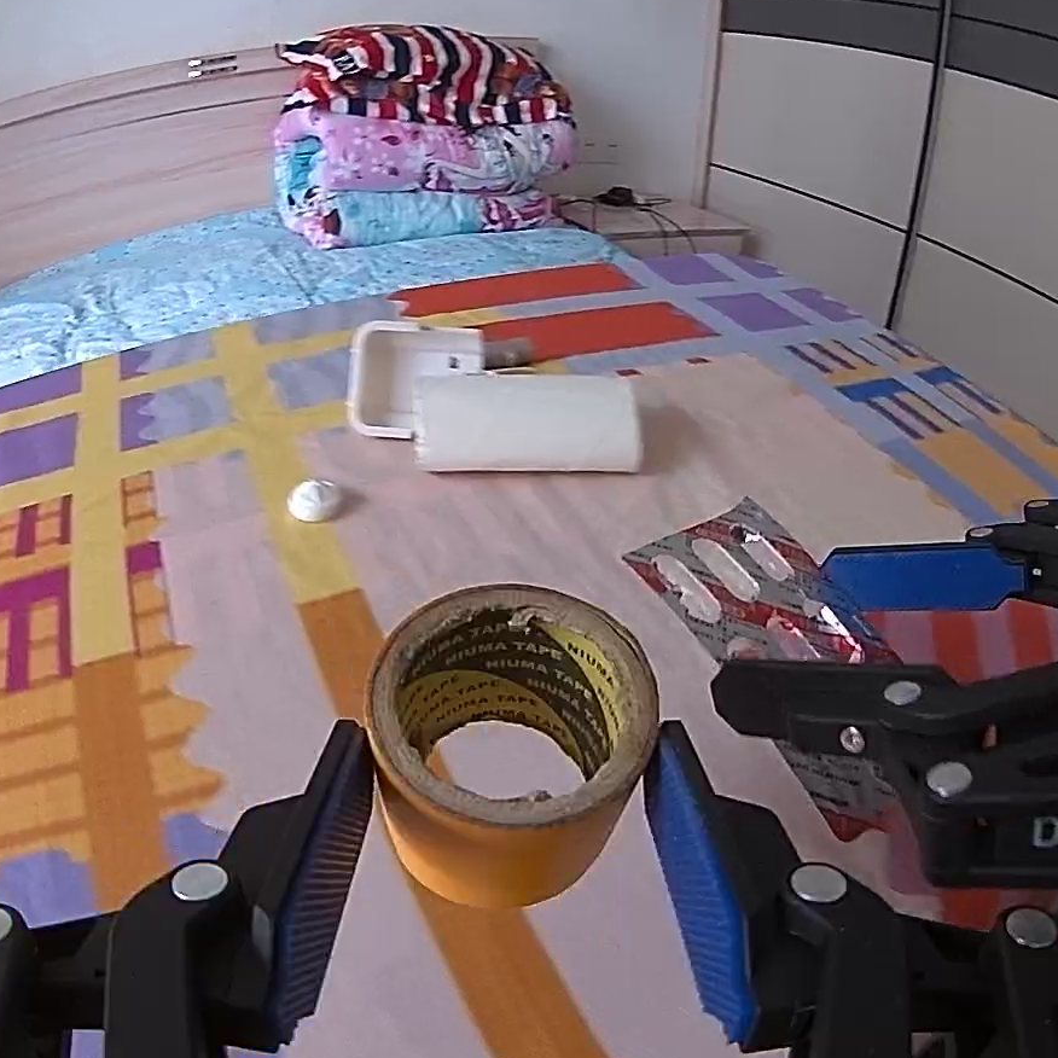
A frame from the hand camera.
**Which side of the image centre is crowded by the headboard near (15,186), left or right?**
left

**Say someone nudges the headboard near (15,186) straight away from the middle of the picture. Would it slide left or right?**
left

